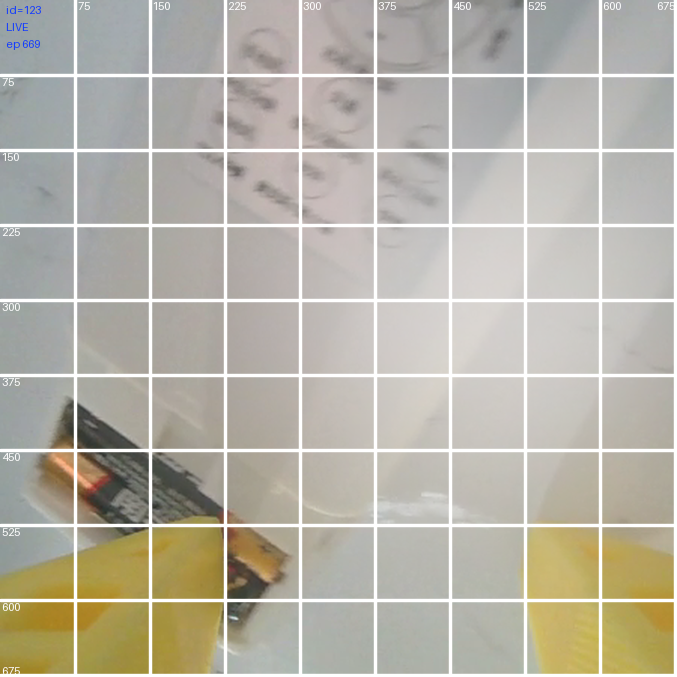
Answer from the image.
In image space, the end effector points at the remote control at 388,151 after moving up.
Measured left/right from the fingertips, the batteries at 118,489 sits 4 centimeters to the left.
